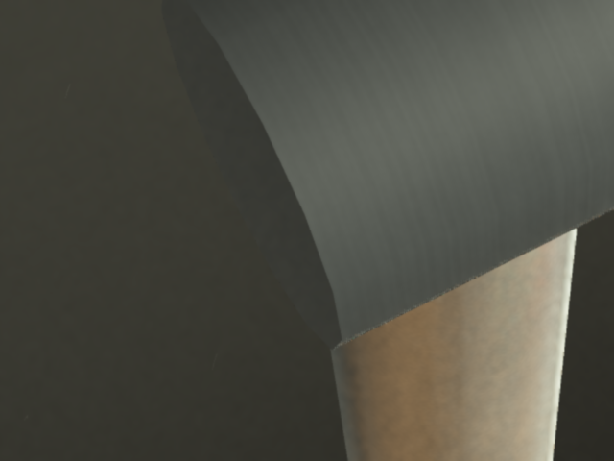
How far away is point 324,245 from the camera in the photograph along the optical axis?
25.3 centimetres

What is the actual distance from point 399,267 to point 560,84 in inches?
1.38

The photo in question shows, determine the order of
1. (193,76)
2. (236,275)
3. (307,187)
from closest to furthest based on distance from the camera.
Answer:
(307,187) → (193,76) → (236,275)

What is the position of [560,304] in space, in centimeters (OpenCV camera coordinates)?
(4.6, 1.4, 32.8)

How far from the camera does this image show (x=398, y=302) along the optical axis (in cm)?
26.7

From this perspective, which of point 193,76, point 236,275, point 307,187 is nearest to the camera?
point 307,187

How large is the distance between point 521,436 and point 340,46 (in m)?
0.13

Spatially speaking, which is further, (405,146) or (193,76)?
(193,76)

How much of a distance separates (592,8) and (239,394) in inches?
57.90

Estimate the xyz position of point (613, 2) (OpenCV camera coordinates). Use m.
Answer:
(0.044, -0.033, 0.257)

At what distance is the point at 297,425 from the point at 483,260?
1.44m

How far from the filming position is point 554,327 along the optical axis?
33.2cm

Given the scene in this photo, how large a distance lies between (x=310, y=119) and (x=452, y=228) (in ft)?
0.09

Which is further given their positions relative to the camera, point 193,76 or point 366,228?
point 193,76

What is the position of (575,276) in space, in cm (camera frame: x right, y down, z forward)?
(26.2, 4.4, 175.2)

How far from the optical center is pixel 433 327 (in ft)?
1.01

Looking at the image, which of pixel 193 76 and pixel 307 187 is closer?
pixel 307 187

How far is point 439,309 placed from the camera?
30.2 centimetres

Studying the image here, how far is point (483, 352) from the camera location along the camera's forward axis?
319 millimetres

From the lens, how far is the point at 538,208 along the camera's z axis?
26.6 cm

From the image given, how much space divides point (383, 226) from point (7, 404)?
149.4cm

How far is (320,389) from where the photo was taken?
171.2 cm

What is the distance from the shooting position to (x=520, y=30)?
0.26 metres
